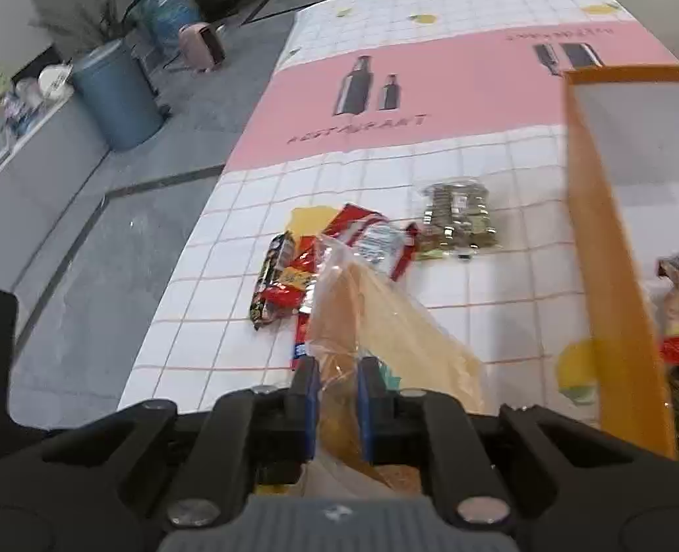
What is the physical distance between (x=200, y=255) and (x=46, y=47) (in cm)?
189.0

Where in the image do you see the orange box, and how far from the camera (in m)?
(611, 268), 0.226 m

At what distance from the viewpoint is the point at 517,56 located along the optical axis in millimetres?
561

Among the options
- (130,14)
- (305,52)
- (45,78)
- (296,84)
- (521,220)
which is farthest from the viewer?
(130,14)

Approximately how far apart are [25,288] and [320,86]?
118.3 cm

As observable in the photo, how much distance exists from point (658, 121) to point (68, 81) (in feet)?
6.169

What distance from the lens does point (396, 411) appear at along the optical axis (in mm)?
97

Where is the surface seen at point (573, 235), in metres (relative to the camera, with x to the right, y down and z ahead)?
(0.178, -0.030, 0.346)

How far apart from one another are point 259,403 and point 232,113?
168.1cm

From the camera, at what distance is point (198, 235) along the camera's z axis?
49.1cm

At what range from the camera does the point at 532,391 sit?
27.7 centimetres

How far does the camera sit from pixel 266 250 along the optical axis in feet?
1.437

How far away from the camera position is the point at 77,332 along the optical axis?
1.077 metres

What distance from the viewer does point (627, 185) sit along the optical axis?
356 millimetres

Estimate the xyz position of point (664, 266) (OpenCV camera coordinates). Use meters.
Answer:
(0.216, -0.004, 0.278)

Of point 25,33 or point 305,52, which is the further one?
point 25,33

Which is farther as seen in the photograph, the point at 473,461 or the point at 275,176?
the point at 275,176

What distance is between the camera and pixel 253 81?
70.64 inches
